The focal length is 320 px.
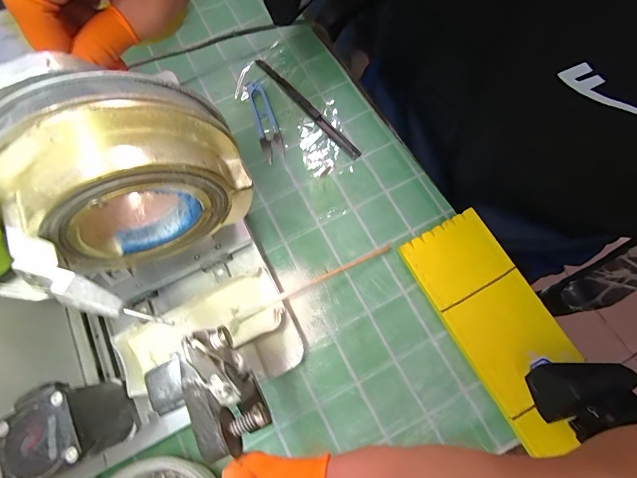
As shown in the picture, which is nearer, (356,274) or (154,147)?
(154,147)

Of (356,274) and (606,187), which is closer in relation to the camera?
(356,274)

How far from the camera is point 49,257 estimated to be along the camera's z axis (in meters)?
0.141

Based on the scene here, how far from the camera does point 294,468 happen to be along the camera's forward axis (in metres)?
0.152

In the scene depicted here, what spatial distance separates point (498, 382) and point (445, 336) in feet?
0.172

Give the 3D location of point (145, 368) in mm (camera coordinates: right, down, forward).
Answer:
(-139, 104, 259)

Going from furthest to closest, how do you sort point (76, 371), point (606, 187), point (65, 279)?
point (606, 187) → point (76, 371) → point (65, 279)

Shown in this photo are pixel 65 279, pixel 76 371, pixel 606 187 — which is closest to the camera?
pixel 65 279

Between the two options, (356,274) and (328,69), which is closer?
(356,274)

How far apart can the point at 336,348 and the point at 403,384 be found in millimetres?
64

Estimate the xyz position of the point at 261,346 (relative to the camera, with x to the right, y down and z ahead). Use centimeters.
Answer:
(-4.7, 8.8, 26.5)

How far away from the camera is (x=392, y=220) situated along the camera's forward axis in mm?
325

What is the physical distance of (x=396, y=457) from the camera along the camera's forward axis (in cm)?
14.6

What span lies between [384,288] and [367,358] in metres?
0.065

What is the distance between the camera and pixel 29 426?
17.9 cm

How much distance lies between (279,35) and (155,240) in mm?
325

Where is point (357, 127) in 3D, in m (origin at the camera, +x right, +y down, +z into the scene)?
(0.043, -0.123, 0.360)

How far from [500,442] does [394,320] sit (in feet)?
0.406

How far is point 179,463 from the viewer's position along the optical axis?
0.754 feet

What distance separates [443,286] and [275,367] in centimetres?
16.1

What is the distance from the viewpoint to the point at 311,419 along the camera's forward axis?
273mm

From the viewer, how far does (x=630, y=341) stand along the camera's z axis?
3.050 feet

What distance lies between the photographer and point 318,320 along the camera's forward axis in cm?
29.7
